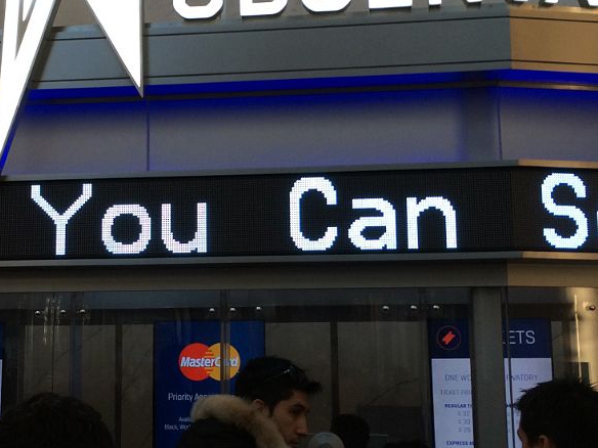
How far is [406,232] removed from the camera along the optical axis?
21.9 feet

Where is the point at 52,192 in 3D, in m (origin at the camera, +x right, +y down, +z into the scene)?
(-1.42, -0.18, 6.81)

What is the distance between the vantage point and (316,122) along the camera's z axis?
722 cm

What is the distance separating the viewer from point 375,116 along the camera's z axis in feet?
23.6

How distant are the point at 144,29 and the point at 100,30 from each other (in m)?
0.28

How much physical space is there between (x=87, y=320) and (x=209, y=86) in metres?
1.59

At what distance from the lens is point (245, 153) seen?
7.21m

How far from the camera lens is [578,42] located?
690cm

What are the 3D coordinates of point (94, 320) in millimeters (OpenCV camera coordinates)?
(-1229, 584, 7146)

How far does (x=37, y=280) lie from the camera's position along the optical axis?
696 cm

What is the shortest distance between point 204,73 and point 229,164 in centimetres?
60

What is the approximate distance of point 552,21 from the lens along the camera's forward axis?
6.88m

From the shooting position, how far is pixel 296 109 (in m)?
7.23

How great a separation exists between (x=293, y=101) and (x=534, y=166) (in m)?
1.49

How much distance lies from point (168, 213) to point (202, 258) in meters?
0.32

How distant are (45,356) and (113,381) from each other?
44 cm

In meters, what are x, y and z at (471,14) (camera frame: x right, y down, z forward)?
(0.97, -1.19, 6.83)

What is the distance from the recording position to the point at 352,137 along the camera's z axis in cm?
719
